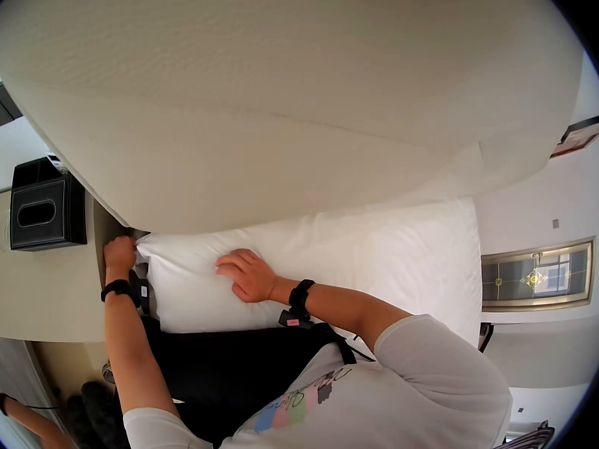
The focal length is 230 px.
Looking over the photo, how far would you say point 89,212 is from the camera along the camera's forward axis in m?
0.327

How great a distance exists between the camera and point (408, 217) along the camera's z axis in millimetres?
731

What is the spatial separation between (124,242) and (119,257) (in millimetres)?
44

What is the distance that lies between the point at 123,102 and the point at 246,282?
63.7 cm

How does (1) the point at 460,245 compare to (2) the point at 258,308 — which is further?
(1) the point at 460,245

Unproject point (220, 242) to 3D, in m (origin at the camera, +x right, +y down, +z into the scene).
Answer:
(-0.159, 0.038, 0.444)

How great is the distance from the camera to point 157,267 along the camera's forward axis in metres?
0.369

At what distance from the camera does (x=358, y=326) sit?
0.346m

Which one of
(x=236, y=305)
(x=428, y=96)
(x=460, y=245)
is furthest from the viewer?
(x=460, y=245)

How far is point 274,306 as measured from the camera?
49.5cm

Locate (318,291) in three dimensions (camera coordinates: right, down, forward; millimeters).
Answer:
(37, 126, 422)

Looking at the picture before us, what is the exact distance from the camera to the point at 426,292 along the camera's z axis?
0.740 metres

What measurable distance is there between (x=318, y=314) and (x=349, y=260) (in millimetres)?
203

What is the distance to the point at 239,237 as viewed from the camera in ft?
1.545

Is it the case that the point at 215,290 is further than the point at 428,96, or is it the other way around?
the point at 428,96

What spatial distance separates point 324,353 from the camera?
392 mm

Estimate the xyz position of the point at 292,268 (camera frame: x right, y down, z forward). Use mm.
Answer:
(-15, 100, 515)

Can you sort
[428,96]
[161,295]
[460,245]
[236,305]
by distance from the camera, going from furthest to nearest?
[460,245] > [428,96] > [236,305] > [161,295]

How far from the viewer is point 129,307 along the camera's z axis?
0.986 feet

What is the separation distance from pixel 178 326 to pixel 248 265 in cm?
19.8

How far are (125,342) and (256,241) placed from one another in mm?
332

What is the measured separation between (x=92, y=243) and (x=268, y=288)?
39.3 cm

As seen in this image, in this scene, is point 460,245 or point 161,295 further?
point 460,245
